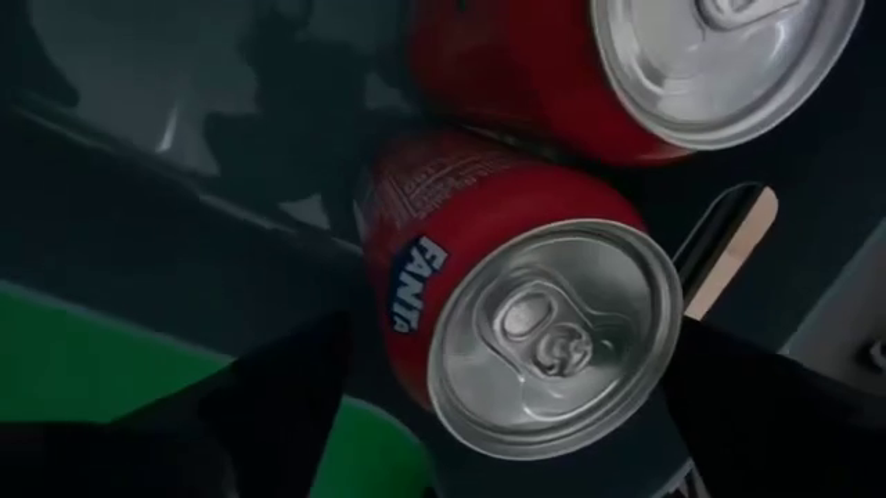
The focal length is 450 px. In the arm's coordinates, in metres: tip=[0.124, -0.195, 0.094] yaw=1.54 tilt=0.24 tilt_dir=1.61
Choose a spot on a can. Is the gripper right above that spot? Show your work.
Can: pixel (528, 282)
Spot straight below the gripper: (491, 327)
Error right in the picture: about -0.001 m
Error up in the picture: about 0.020 m
Picture right, in the arm's axes = (cos(yaw), sin(yaw)) = (cos(1.54), sin(1.54)) = (0.031, 1.000)
Picture up, in the arm's axes = (-sin(yaw), cos(yaw)) = (-1.000, 0.031)
Move = error right * picture right + error up * picture up = -0.001 * (0.031, 1.000) + 0.020 * (-1.000, 0.031) = (-0.020, 0.000) m
Target = tip + move = (0.124, -0.195) + (-0.020, 0.000) = (0.104, -0.195) m
Distance to move = sqrt((-0.020)^2 + 0.000^2) = 0.02000 m
Lined up (within 0.02 m)? 0.02000 >= 0.02, so no
